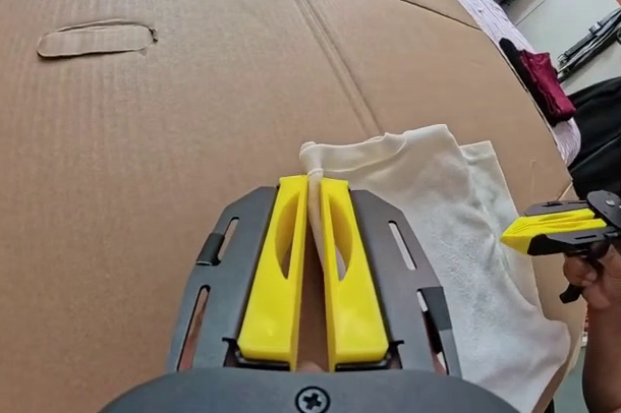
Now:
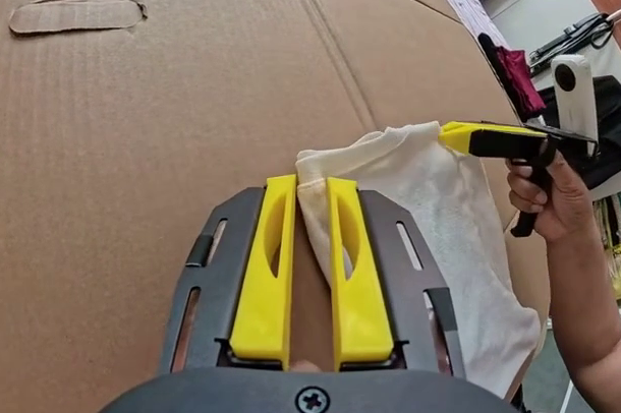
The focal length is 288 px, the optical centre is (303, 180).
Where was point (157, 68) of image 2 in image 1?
[164, 84]
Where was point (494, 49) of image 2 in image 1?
[516, 53]
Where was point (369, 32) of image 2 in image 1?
[375, 42]
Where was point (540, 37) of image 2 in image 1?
[566, 39]
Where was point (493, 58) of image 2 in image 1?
[516, 62]
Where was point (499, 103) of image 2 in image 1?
[523, 106]
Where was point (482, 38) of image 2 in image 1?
[503, 43]
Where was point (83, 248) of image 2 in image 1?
[91, 235]
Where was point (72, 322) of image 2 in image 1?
[75, 299]
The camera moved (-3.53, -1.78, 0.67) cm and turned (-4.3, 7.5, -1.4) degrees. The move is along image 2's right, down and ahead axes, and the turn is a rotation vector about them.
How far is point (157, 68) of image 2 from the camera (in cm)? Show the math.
In image 1: (164, 84)
Lens distortion: too large to triangulate
Estimated depth ≈ 19.9 cm
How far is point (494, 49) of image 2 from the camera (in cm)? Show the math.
In image 1: (516, 53)
Lens distortion: too large to triangulate
Estimated depth ≈ 85.6 cm
